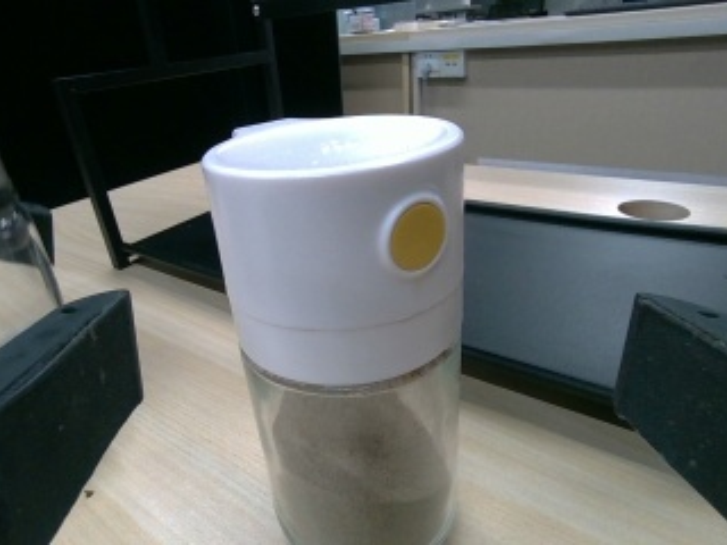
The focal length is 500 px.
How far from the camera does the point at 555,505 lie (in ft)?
0.558

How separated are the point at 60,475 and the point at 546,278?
279 mm

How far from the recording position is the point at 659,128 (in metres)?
1.365

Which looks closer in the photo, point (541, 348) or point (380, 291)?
point (380, 291)

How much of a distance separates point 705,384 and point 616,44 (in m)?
1.524

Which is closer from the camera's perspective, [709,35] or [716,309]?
[716,309]

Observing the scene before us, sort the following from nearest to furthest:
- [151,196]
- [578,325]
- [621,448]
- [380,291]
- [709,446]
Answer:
[709,446] → [380,291] → [621,448] → [578,325] → [151,196]

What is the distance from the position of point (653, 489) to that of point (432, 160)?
5.90 inches

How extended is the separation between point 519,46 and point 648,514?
1516 mm

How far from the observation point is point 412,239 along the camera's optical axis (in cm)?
10.0

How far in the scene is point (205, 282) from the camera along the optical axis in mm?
338

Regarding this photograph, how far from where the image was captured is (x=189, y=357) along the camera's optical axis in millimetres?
254

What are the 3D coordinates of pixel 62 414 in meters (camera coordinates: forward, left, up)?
(0.064, 0.041, -0.019)

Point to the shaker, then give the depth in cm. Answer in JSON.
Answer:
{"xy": [360, 455], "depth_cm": 12.5}

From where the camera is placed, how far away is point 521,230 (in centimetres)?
36.3

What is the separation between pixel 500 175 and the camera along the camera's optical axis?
19.91 inches

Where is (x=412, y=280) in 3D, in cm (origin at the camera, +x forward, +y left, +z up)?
(10.4, -1.0, -0.2)

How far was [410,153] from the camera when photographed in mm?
95
